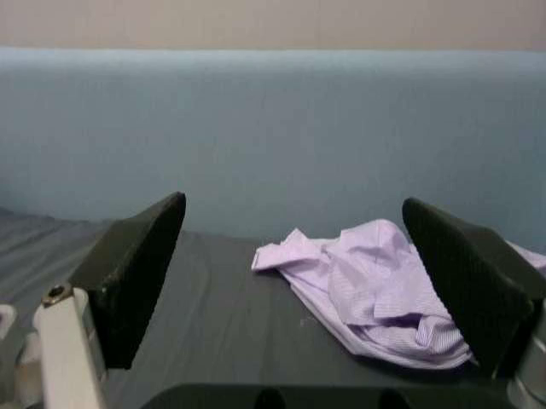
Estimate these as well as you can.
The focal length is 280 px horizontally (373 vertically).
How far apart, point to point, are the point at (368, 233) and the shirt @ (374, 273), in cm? 7.6 cm
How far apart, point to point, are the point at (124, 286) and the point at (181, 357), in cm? 39.4 cm
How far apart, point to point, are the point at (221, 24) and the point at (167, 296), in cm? 58.8 cm
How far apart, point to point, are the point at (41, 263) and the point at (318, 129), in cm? 67.1 cm
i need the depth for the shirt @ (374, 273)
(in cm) 54.1 cm
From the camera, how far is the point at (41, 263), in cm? 60.3 cm
